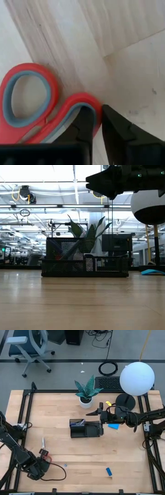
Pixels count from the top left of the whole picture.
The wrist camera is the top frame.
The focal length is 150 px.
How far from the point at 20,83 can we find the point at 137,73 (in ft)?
0.228

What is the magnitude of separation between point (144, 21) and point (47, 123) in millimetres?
79

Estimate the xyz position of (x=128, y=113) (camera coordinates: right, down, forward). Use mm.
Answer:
(27, 18, 87)

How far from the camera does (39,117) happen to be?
0.088 metres

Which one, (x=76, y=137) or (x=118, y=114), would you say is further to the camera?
(x=118, y=114)

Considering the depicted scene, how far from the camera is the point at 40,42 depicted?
3.34 inches

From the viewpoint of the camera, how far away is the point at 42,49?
0.085 metres

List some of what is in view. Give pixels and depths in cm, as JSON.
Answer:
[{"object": "red-handled scissors", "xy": [32, 110], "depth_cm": 9.3}]

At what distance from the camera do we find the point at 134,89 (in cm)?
8.4

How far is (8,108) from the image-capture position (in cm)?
9.0

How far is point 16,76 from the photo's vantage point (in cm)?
8.6

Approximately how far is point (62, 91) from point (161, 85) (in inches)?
2.18

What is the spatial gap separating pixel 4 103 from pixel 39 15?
0.055m

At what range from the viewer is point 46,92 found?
0.090m

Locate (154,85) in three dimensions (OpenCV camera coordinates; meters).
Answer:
(0.040, 0.002, 0.083)

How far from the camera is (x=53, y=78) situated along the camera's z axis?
0.282 feet

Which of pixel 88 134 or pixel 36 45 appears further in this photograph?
pixel 36 45
